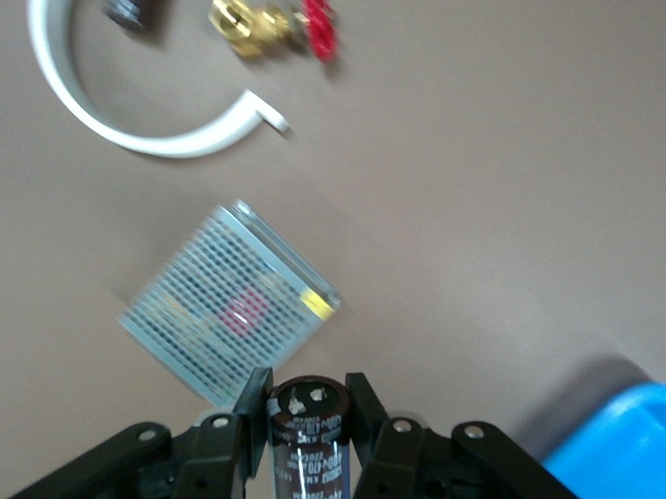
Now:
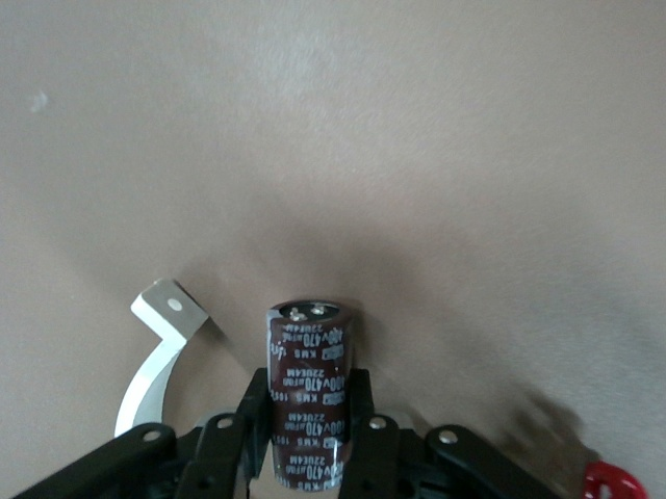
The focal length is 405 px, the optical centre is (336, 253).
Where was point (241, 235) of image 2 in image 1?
out of view
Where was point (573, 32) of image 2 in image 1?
out of view
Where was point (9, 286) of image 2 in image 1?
out of view
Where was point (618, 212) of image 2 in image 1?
out of view
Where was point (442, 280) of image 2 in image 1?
out of view
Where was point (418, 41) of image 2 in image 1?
out of view
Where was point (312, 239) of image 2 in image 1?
out of view
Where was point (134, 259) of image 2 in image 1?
out of view
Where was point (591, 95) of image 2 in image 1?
out of view
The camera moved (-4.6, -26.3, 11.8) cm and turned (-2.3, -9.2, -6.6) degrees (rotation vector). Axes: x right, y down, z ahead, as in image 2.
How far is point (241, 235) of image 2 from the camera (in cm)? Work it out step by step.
Match in image 1: out of view, so can't triangulate
Depth ≈ 16.3 cm
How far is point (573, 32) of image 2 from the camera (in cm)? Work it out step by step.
Match in image 1: out of view, so can't triangulate
Depth ≈ 13.3 cm
